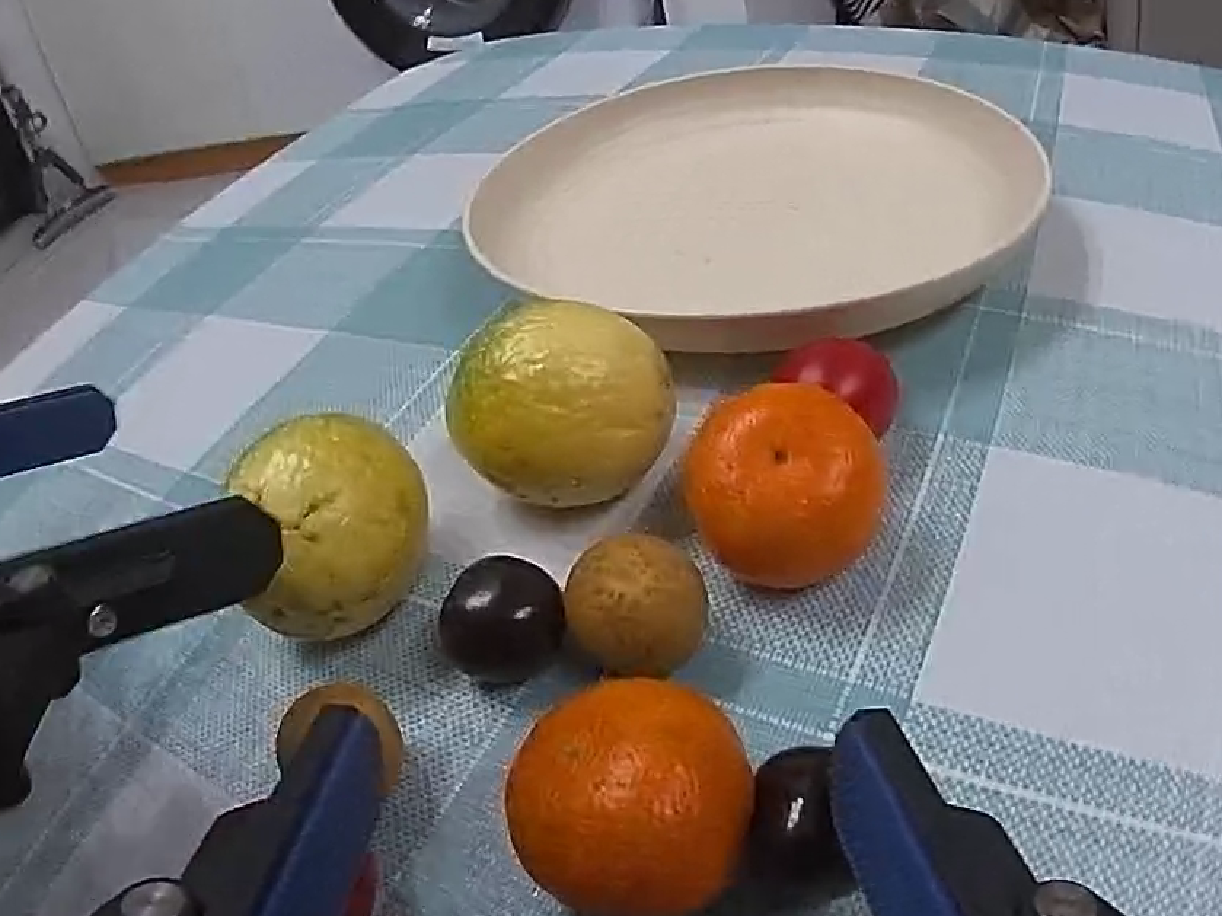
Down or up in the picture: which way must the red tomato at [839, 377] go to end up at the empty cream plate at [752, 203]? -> up
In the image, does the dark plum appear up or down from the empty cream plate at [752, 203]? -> down
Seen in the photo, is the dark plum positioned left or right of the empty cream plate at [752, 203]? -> left
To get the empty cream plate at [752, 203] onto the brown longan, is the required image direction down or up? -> down
